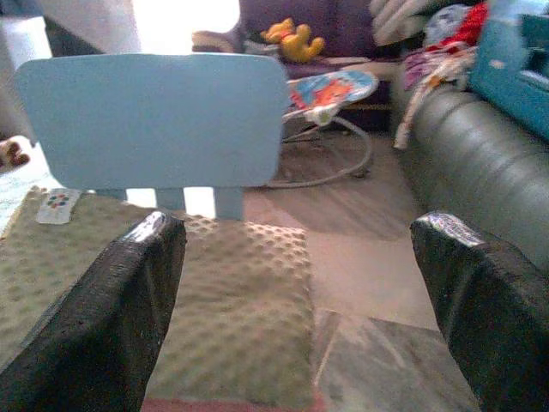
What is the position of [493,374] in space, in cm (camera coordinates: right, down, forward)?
(4.4, 3.4, 7.0)

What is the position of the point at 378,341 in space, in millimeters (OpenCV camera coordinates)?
(250, 331, 849)

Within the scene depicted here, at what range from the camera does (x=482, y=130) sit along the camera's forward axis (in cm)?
81.5

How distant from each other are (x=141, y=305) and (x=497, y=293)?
0.070 meters

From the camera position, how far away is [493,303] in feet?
0.225

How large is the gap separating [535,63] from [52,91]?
2.927 feet

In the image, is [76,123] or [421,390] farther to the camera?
[421,390]

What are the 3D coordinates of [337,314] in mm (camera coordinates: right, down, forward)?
(161, 286, 911)

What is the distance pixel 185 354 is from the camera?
0.373 m

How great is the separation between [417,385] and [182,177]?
66.8 cm

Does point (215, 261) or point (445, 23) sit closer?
point (215, 261)

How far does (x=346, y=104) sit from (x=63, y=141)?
102.2 centimetres

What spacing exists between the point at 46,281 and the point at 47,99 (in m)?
0.247

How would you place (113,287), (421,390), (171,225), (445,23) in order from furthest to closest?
(445,23) → (421,390) → (171,225) → (113,287)

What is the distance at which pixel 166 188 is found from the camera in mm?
548

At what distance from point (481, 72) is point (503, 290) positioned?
1.055m

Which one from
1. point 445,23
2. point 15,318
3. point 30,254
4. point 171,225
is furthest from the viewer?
point 445,23

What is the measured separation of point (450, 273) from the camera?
8.3 centimetres

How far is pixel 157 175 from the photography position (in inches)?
21.09

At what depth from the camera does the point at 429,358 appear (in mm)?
813

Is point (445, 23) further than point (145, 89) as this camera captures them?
Yes

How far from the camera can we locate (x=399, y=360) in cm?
81.1

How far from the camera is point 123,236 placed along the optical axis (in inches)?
3.10
